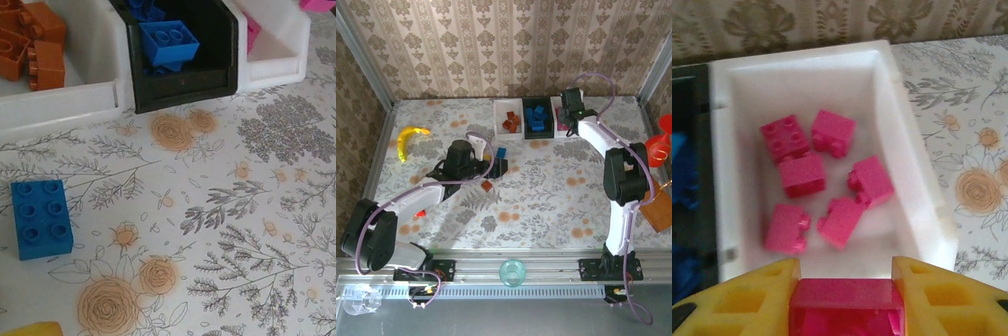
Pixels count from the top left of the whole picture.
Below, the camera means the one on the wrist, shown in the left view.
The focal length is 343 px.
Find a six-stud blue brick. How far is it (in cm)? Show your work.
Pixel: (41, 218)
Endpoints: (37, 180), (47, 255)
Span in pixels = √((47 - 37)² + (255 - 180)²) = 76 px
True span ≈ 5.0 cm
Distance = focal length · true span / span in pixels = 343 · 5.0 / 76 = 22.6 cm
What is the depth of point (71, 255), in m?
0.232
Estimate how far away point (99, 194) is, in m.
0.262
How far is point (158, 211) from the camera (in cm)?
27.7
